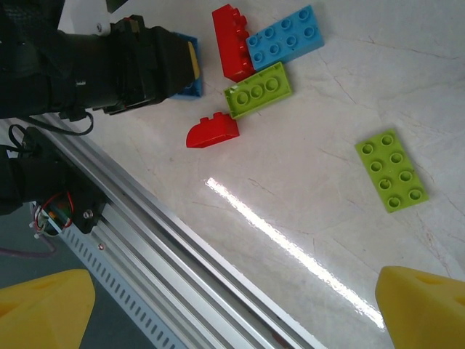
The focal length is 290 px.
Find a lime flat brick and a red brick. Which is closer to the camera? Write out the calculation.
Lime flat brick: pixel (391, 169), depth: about 23.1 cm
Red brick: pixel (231, 33), depth: about 26.3 cm
Compare the depths: 23.1 < 26.3
Closer: lime flat brick
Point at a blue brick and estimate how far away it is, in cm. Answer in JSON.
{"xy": [285, 38], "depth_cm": 25.3}
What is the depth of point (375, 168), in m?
0.237
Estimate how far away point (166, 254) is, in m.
0.359
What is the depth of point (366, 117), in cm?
24.6
